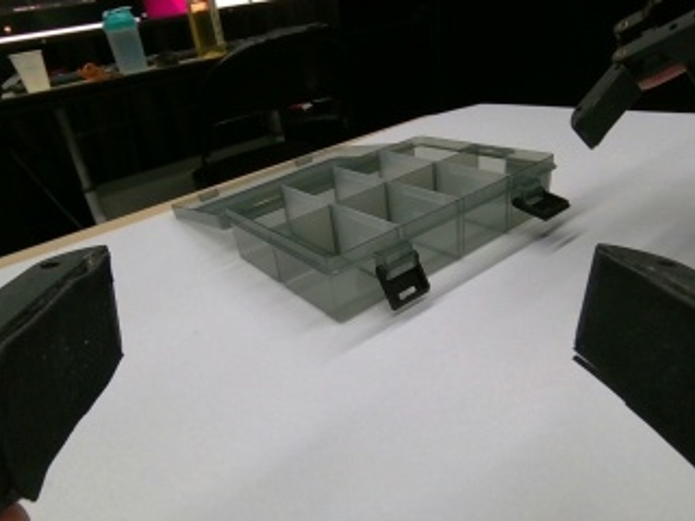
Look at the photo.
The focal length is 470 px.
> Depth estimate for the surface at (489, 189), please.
Its depth is about 29.5 centimetres.
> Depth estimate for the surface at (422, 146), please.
Its depth is about 41.6 centimetres.
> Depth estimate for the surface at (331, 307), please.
Its depth is about 25.9 centimetres.
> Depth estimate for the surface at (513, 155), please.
Its depth is about 35.6 centimetres.
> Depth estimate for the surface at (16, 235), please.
Its depth is about 148.9 centimetres.
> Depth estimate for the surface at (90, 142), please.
Its depth is about 168.6 centimetres.
